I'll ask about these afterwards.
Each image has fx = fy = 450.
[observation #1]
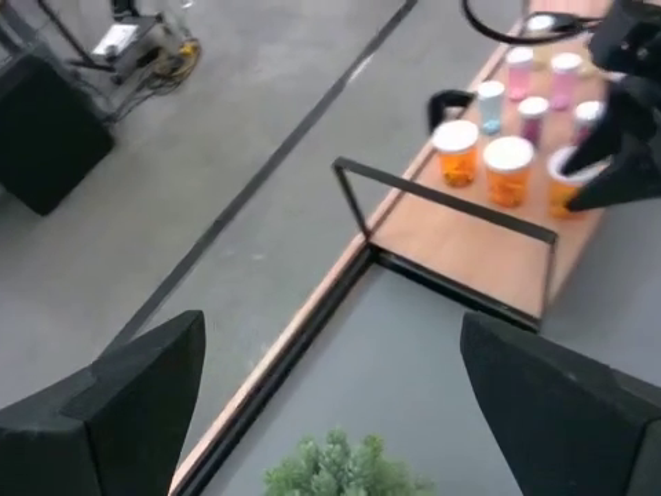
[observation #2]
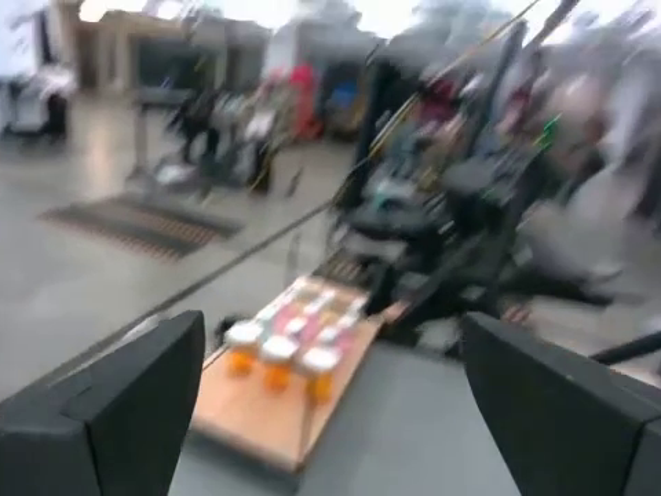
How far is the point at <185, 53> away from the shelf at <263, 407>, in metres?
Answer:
About 3.86 m apart.
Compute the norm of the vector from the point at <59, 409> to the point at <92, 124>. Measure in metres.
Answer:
~5.38 m
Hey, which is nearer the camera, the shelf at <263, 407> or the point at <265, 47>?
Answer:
Looks like the shelf at <263, 407>.
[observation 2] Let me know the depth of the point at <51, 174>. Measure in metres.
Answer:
I'd estimate 3.49 m.
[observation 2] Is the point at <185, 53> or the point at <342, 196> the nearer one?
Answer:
That's the point at <342, 196>.
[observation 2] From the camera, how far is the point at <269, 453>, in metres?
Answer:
Close to 0.49 m.
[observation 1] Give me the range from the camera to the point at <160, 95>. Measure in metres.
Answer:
Close to 2.68 m.
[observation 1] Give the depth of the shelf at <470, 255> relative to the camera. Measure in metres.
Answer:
Approximately 0.48 m.
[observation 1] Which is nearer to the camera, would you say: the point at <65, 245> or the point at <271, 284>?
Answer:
That's the point at <271, 284>.
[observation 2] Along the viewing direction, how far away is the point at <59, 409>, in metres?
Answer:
The point at <59, 409> sits about 0.06 m away.
